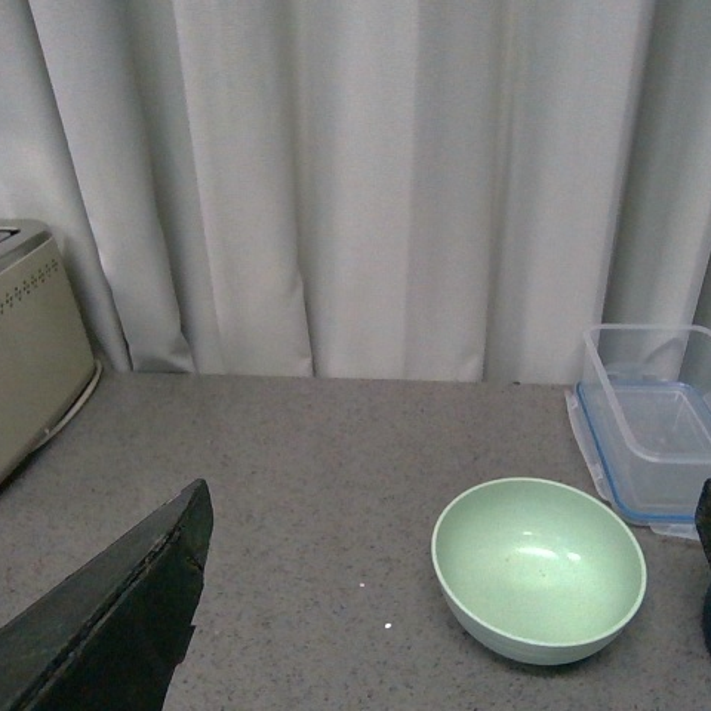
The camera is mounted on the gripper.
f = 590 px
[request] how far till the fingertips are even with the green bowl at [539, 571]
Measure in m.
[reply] 0.218 m
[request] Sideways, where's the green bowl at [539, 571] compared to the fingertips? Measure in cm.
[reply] right by 9.6 cm
